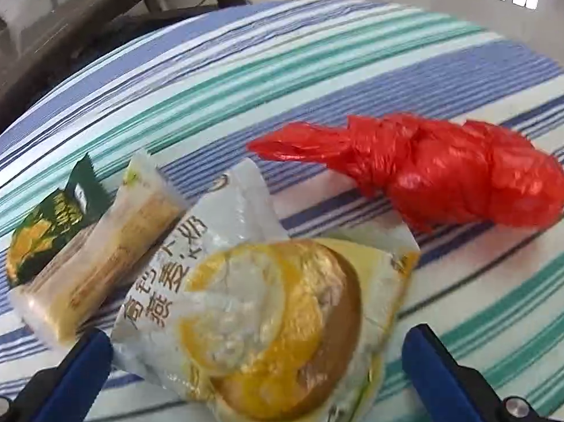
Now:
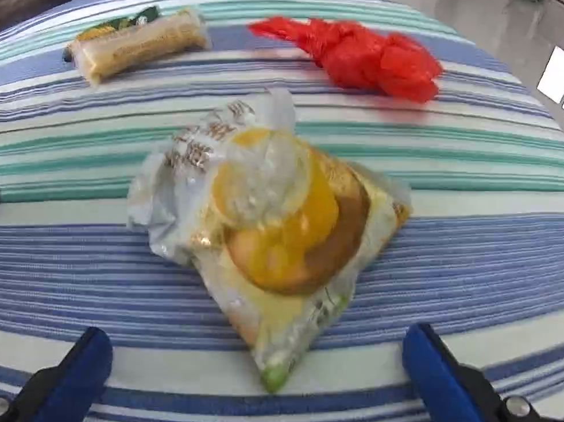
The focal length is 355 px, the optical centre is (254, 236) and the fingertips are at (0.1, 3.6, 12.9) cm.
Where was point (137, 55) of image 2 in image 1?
[104, 288]
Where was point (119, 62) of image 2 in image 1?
[86, 308]
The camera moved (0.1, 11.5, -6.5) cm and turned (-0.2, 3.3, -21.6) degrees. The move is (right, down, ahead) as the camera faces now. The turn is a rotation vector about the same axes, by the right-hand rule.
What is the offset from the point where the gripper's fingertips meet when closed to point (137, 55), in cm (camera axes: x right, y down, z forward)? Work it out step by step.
Same point in image 1: (104, 288)
Lens distortion: too large to triangulate
Depth by eye ≈ 20.6 cm
Right of the camera ≈ -7.8 cm
Down from the camera ≈ -12.1 cm
Offset = (right, down, depth) - fingertips = (-7.8, -12.1, 20.6) - (0.1, 3.6, 12.9) = (-7.9, -15.7, 7.7) cm
Between the fingers? no
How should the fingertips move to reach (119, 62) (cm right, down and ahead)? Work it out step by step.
Same point in image 1: (86, 308)
Lens distortion: too large to triangulate
Depth by eye ≈ 20.2 cm
Right of the camera ≈ -8.9 cm
Down from the camera ≈ -11.6 cm
Offset = (right, down, depth) - fingertips = (-8.9, -11.6, 20.2) - (0.1, 3.6, 12.9) = (-9.0, -15.2, 7.3) cm
Between the fingers? no
